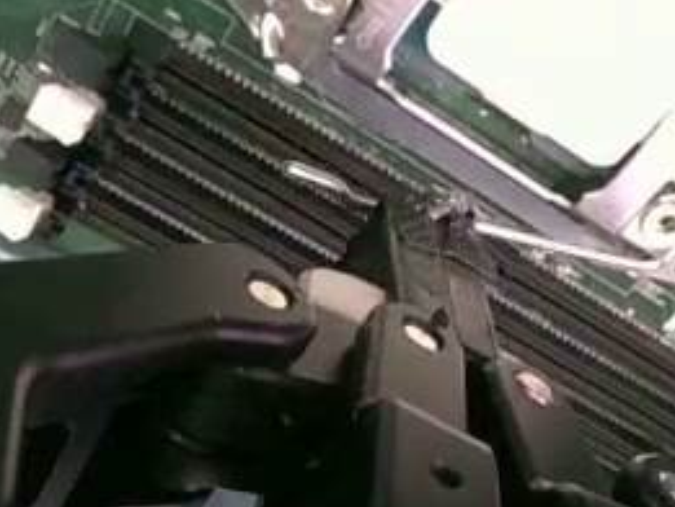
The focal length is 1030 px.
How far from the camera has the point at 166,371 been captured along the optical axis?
100mm

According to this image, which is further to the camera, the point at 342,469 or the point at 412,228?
the point at 412,228

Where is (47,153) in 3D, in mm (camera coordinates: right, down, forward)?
(-45, -15, 161)

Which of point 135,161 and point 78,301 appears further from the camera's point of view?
point 135,161

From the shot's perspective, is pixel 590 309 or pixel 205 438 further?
pixel 590 309

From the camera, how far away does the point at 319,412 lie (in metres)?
0.112

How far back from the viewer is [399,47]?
16.1cm

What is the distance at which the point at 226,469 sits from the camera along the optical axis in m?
0.109

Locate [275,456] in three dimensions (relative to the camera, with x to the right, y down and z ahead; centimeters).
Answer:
(-0.7, 2.2, 11.1)

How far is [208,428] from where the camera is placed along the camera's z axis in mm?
106

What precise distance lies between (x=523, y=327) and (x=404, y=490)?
0.359 feet

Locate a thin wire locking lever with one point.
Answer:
(567,249)

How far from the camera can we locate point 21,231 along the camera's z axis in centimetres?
16.7

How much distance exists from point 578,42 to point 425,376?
6.9cm

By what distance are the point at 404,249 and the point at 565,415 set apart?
3.4cm

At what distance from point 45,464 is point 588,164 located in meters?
0.108

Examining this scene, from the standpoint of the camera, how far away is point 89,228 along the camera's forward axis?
18.4 cm

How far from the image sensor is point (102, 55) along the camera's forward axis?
0.497 ft
